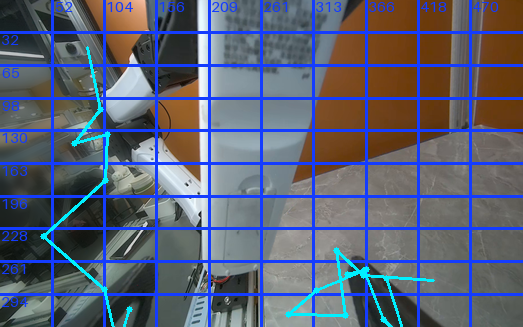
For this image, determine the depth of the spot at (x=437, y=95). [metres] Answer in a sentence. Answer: The camera is separated from the spot at (x=437, y=95) by 0.633 metres.
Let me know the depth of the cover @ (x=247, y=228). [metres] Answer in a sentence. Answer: Along the camera's viewing axis, the cover @ (x=247, y=228) is 0.106 metres out.
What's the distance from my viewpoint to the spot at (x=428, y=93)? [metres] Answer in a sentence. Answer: The depth of the spot at (x=428, y=93) is 0.630 metres.
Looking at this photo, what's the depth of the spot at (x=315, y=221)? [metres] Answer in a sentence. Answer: Seen from the camera, the spot at (x=315, y=221) lies at a depth of 0.484 metres.
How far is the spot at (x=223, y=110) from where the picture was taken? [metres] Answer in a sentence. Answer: The spot at (x=223, y=110) lies at roughly 0.069 metres from the camera.
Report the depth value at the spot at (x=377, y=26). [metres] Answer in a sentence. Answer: Seen from the camera, the spot at (x=377, y=26) lies at a depth of 0.549 metres.
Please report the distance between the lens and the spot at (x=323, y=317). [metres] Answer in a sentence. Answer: The distance from the camera to the spot at (x=323, y=317) comes out to 0.309 metres.
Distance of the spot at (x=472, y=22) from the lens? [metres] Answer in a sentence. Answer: The spot at (x=472, y=22) is at a depth of 0.540 metres.
